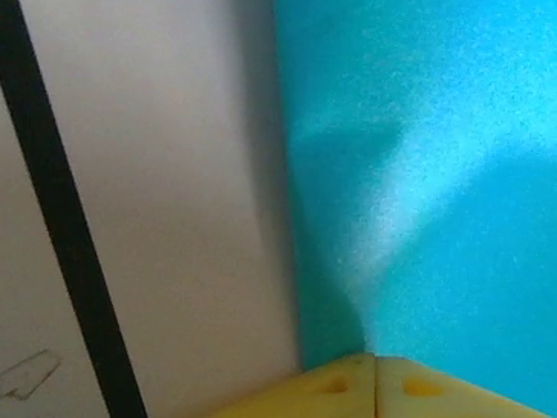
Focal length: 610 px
excess range of the spot at (x=534, y=58) relative to the spot at (x=28, y=383)	2.7 cm
the spot at (x=502, y=261)-the spot at (x=37, y=386) closer to camera	the spot at (x=37, y=386)
the spot at (x=283, y=150) depth from viewpoint	8.1 cm
